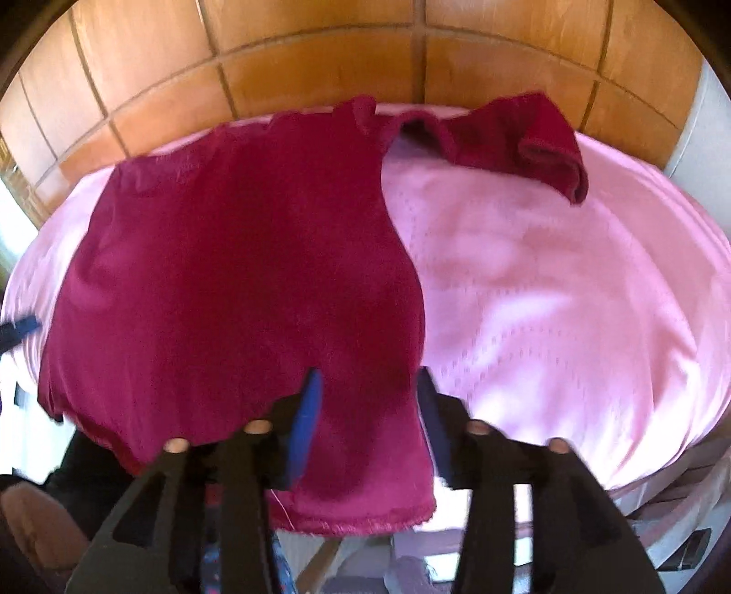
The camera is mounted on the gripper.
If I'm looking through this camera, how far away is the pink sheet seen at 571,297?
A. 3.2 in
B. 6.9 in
B
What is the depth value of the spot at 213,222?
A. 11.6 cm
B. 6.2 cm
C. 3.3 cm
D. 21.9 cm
D
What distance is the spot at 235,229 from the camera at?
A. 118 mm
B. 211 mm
B
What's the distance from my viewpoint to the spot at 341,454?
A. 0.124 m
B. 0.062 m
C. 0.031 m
A
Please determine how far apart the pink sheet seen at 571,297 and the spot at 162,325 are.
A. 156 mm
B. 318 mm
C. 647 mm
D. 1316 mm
B
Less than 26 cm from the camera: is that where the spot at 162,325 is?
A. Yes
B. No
A
